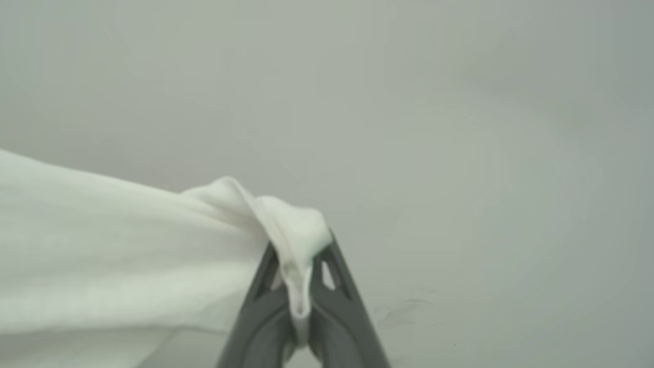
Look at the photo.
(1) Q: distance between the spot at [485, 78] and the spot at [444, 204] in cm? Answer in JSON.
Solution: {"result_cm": 16.7}
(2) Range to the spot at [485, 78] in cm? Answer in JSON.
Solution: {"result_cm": 52.0}
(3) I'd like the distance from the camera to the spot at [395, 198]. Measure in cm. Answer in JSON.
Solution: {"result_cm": 56.5}
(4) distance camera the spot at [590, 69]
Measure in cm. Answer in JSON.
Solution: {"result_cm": 52.3}
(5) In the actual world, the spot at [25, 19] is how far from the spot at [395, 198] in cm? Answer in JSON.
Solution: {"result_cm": 50.0}
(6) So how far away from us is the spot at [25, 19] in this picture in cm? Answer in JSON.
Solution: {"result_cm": 46.0}
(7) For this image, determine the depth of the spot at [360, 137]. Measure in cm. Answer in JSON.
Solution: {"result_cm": 53.4}
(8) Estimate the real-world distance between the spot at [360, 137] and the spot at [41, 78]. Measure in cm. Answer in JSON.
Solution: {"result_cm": 39.6}
